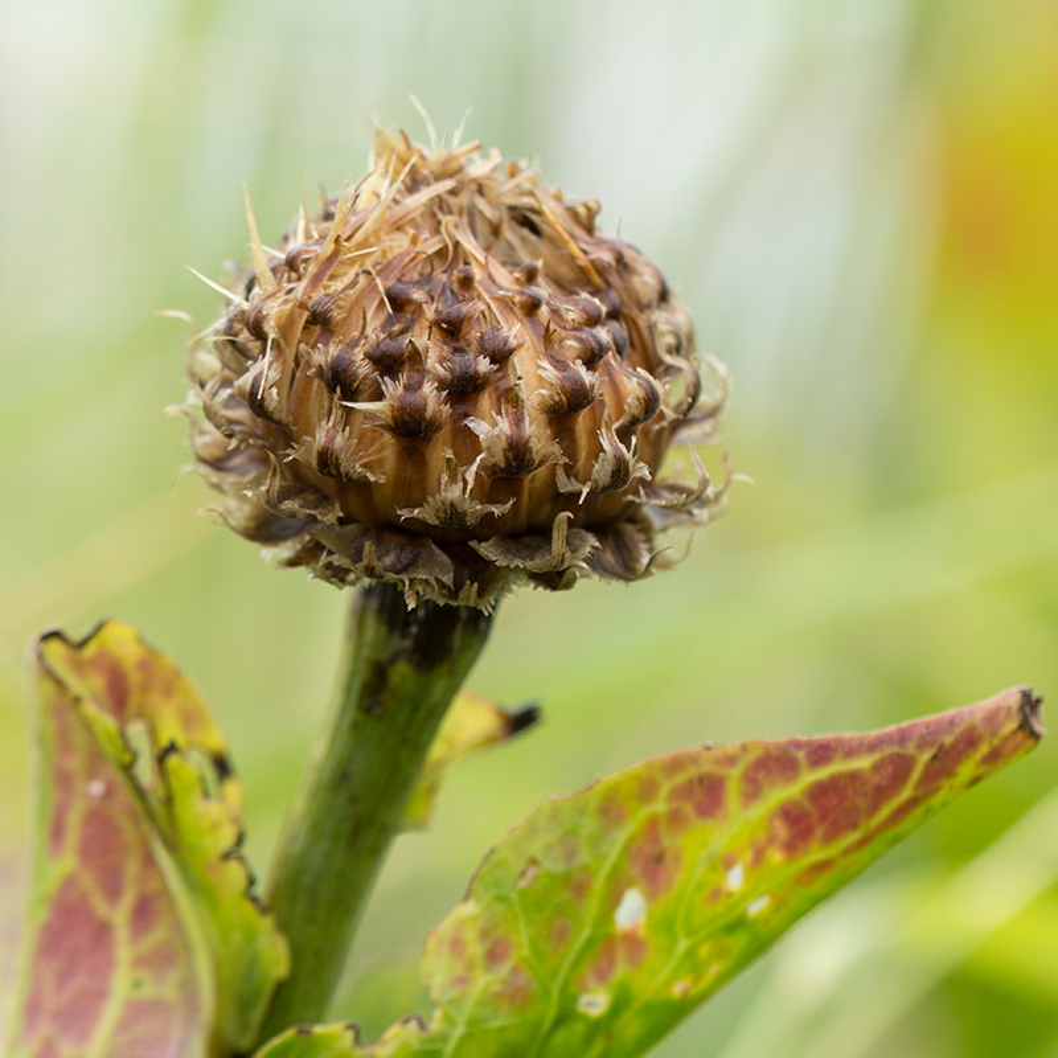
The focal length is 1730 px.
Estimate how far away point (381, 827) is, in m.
0.097
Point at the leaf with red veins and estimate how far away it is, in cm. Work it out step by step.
Position in the image: (103, 917)
Opposite edges: (53, 681), (127, 1057)
Size in the image = √((127 - 53)² + (1057 - 681)²) = 383 px
Physical size ≈ 2.3 cm
Distance from the camera = focal length · physical size / size in the image = 1730 · 2.3 / 383 = 10.4 cm
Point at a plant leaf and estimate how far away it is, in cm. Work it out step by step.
Position in the image: (460, 743)
Opposite edges: (404, 824), (525, 705)
Size in the image = √((525 - 404)² + (824 - 705)²) = 170 px
Physical size ≈ 1.0 cm
Distance from the camera = focal length · physical size / size in the image = 1730 · 1.0 / 170 = 10.2 cm
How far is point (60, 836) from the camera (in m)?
0.103
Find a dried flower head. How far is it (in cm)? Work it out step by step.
Position in the image: (452, 388)
Opposite edges: (191, 356), (714, 419)
Size in the image = √((714 - 191)² + (419 - 356)²) = 527 px
Physical size ≈ 2.7 cm
Distance from the camera = focal length · physical size / size in the image = 1730 · 2.7 / 527 = 8.9 cm
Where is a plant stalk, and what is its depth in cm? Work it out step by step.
Position in the image: (364, 780)
Opposite edges: (265, 1038), (423, 602)
Size in the image = √((423 - 265)² + (1038 - 602)²) = 464 px
Physical size ≈ 2.6 cm
Distance from the camera = focal length · physical size / size in the image = 1730 · 2.6 / 464 = 9.7 cm
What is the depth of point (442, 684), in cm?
9.4
